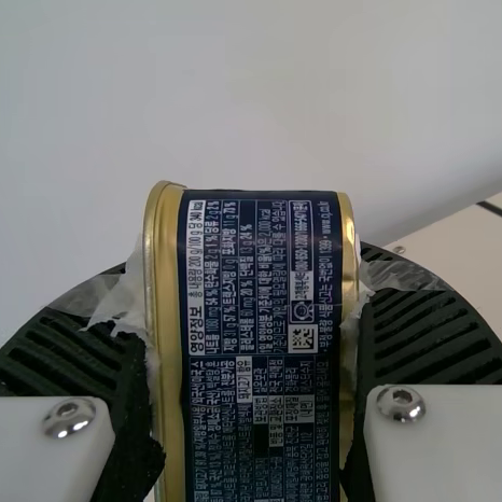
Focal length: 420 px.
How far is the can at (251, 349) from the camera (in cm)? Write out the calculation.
Real size ≈ 4.4 cm
Opposite edges: (156, 349), (343, 349)
Apparent size = 343 - 156 = 187 px
Depth = focal length · real size / apparent size = 420 · 4.4 / 187 = 9.9 cm
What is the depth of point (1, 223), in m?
0.367
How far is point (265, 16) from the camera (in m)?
0.396
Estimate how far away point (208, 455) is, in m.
0.102
